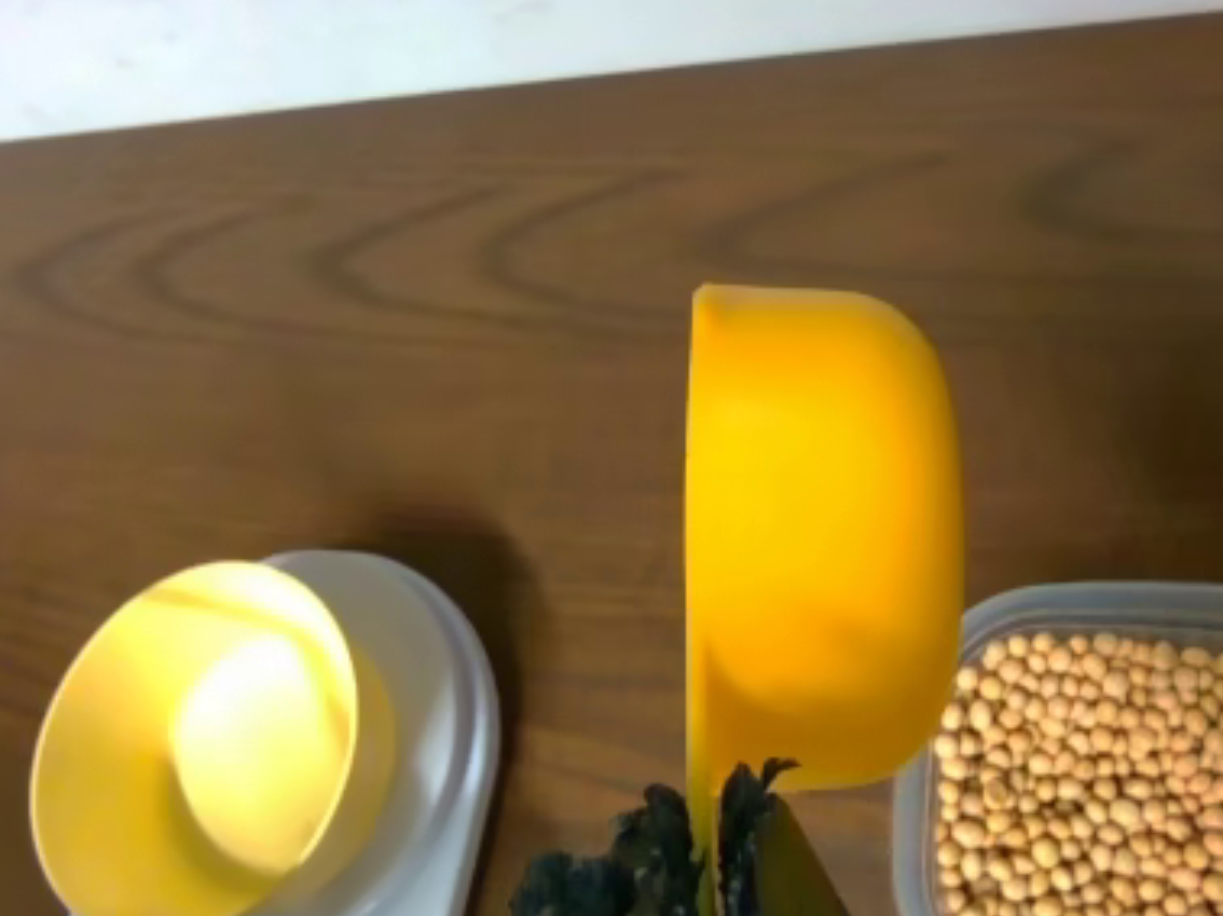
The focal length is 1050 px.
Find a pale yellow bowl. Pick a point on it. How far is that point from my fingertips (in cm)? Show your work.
Where the fingertips would meet: pixel (673, 898), depth ≈ 9.5 cm
Pale yellow bowl: pixel (215, 739), depth ≈ 37.1 cm
Forward = object depth − fingertip depth = 37.1 − 9.5 = 27.6 cm
Right of the fingertips ≈ -16.3 cm
Down from the fingertips ≈ 4.6 cm
Straight-line distance = √(forward² + right² + down²) = √(27.6² + (-16.3)² + 4.6²) = 32.4 cm
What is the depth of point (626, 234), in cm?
46.5
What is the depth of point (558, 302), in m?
0.46
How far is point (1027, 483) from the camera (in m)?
0.37
